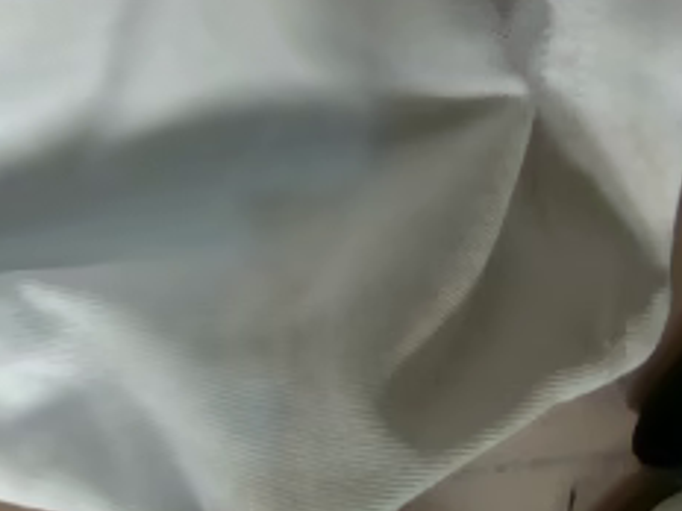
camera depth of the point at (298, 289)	16 cm
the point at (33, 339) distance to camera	16 cm
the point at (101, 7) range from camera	14 cm
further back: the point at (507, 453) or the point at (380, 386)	The point at (507, 453)
